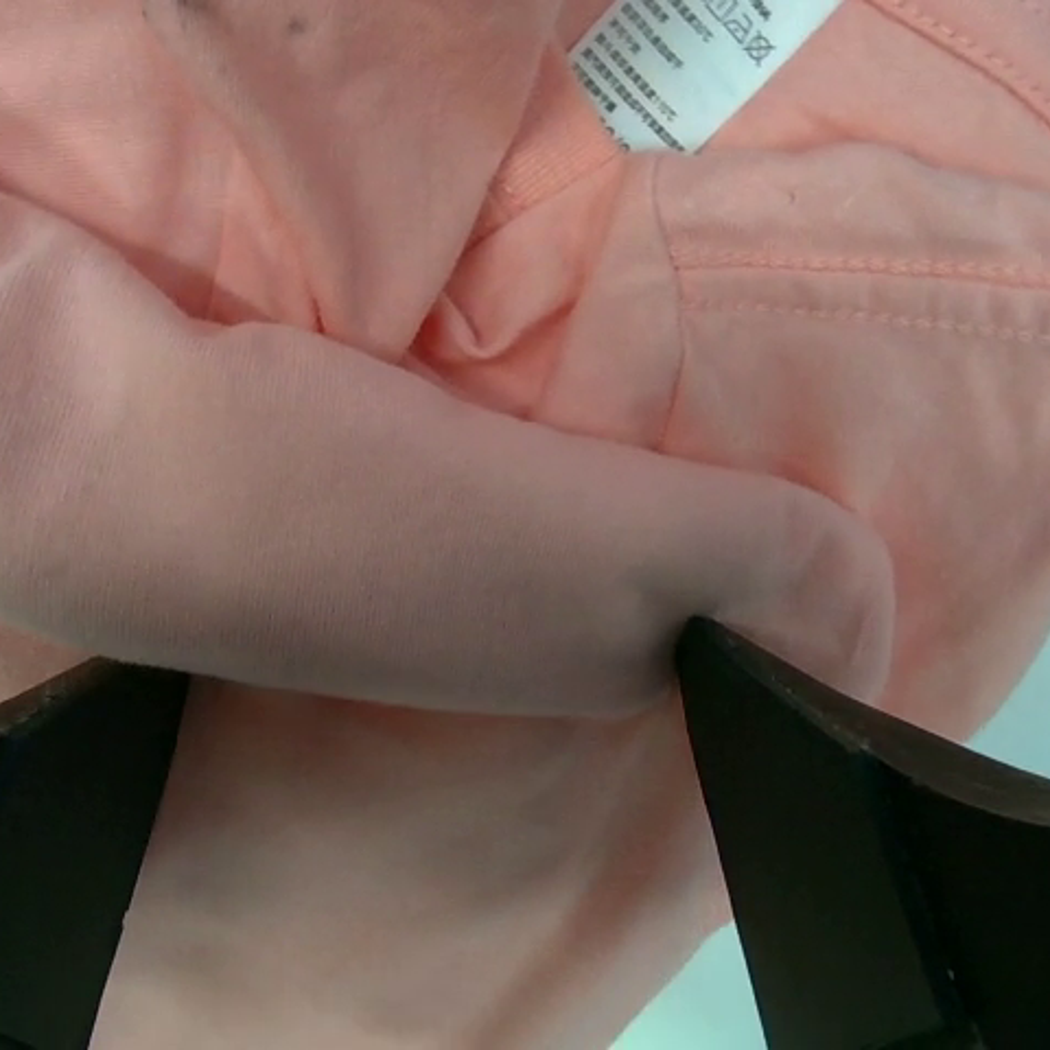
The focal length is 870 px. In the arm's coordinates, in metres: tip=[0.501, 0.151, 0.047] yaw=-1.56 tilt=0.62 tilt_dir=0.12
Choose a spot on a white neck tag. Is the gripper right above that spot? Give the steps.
White neck tag: at (677, 55)
Going straight down, the gripper lands at: (431, 643)
Error right in the picture ≈ 0.038 m
Error up in the picture ≈ 0.092 m
Picture right, in the arm's axes = (cos(yaw), sin(yaw)) = (cos(-1.56), sin(-1.56)) = (0.011, -1.000)
Picture up, in the arm's axes = (-sin(yaw), cos(yaw)) = (1.000, 0.011)
Move = error right × picture right + error up × picture up = 0.038 × (0.011, -1.000) + 0.092 × (1.000, 0.011) = (0.092, -0.037) m
Target = tip + move = (0.501, 0.151) + (0.092, -0.037) = (0.593, 0.114) m
Distance to move = √(0.092² + (-0.037)²) = 0.099 m
Lined up (within 0.02 m)? 0.099 ≥ 0.02, so no
